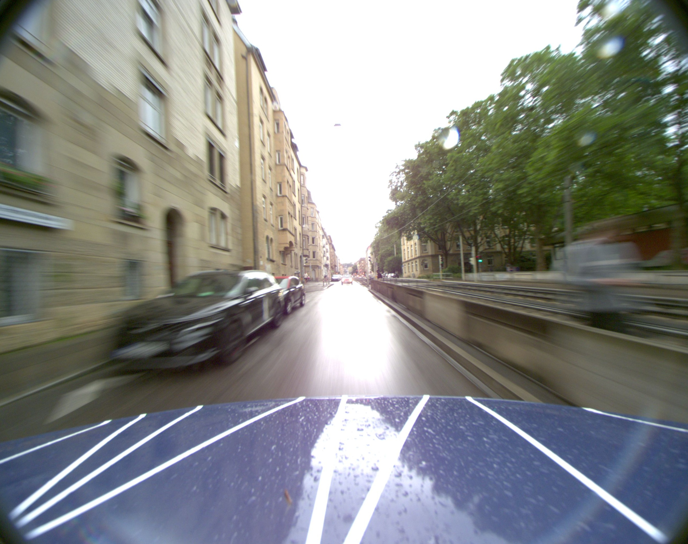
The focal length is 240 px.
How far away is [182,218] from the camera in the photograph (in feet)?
32.6

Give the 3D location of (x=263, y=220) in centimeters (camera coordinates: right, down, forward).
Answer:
(-669, -443, 1986)

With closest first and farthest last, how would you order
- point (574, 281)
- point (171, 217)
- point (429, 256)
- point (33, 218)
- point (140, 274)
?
point (574, 281) → point (33, 218) → point (140, 274) → point (171, 217) → point (429, 256)

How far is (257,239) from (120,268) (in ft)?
38.3

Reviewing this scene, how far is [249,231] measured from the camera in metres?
18.5

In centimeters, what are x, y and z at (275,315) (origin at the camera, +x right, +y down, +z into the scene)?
(-203, 119, 698)

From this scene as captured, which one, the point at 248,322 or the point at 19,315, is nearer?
the point at 248,322

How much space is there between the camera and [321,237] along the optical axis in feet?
221

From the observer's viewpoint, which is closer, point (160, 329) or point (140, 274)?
point (160, 329)

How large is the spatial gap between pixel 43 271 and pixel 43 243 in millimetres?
612

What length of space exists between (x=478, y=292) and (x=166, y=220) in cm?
1663

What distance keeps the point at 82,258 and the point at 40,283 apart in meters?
1.04

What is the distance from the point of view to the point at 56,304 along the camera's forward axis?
5433mm

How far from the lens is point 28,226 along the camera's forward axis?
499cm

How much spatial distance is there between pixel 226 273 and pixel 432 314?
11458mm

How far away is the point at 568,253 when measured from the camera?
8.87ft

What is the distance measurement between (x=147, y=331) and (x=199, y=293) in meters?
2.56

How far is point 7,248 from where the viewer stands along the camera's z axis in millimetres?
4728

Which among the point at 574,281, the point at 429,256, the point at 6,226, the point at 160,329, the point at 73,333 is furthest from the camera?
the point at 429,256

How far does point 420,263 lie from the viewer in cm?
5446

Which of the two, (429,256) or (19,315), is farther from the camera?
(429,256)

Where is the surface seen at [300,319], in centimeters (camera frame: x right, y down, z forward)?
(-164, 164, 883)

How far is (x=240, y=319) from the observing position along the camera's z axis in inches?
185
